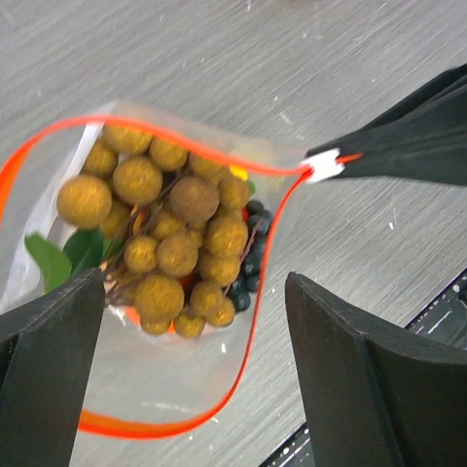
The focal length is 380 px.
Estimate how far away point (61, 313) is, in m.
0.104
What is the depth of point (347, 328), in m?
0.089
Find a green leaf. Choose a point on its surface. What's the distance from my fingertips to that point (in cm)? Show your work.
Where the fingertips would meet: pixel (192, 279), depth: about 14.9 cm
Green leaf: pixel (54, 265), depth: about 19.3 cm
Forward = object depth - fingertip depth = 19.3 - 14.9 = 4.4 cm
Right of the fingertips: about -7.1 cm
Down from the fingertips: about -0.2 cm
Distance = sqrt(forward^2 + right^2 + down^2) = sqrt(4.4^2 + (-7.1)^2 + (-0.2)^2) = 8.4 cm
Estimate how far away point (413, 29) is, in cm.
46.1
